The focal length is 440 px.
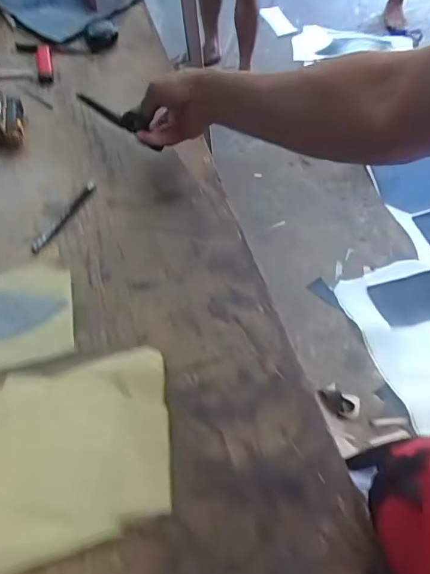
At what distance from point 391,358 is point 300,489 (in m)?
1.108

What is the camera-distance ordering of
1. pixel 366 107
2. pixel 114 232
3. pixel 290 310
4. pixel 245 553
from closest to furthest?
pixel 366 107 → pixel 245 553 → pixel 114 232 → pixel 290 310

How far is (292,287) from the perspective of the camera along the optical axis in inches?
62.36

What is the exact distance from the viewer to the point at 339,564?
414 mm

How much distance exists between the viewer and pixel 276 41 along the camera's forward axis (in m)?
2.340

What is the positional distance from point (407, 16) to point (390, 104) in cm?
247.4

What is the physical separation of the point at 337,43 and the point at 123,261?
2123 millimetres

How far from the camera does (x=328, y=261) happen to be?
5.321ft

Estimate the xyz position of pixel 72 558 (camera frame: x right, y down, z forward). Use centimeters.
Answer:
(-13.3, 25.4, 41.0)

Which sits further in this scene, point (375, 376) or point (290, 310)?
point (290, 310)

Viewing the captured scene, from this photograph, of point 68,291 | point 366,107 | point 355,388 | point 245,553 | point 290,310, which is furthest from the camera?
point 290,310

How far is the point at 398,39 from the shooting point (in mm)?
2191

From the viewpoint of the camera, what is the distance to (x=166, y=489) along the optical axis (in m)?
0.439

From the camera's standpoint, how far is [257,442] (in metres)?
0.473

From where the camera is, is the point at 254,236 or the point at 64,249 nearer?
the point at 64,249

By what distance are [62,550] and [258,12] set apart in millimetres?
2452

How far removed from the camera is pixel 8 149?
0.661 meters

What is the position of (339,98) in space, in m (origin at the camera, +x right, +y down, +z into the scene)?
(0.108, -0.163, 0.380)

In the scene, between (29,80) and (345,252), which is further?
(345,252)

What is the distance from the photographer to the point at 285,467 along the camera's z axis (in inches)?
18.14

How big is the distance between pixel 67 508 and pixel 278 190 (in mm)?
1393

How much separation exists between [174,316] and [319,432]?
212 mm

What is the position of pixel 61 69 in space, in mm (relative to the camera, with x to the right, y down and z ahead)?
(-271, -386, 773)
